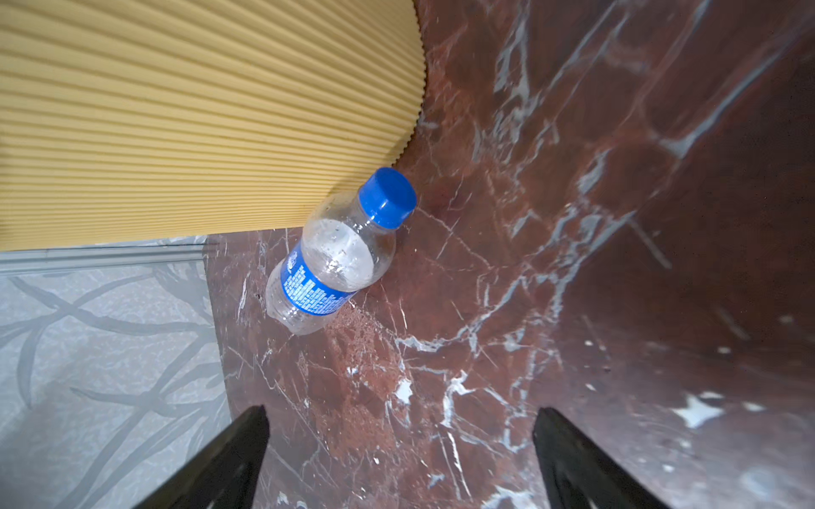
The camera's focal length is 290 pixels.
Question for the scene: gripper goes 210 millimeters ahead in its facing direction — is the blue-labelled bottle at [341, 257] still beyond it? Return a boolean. false
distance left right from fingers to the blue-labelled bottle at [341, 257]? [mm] 32 millimeters to the left or so.
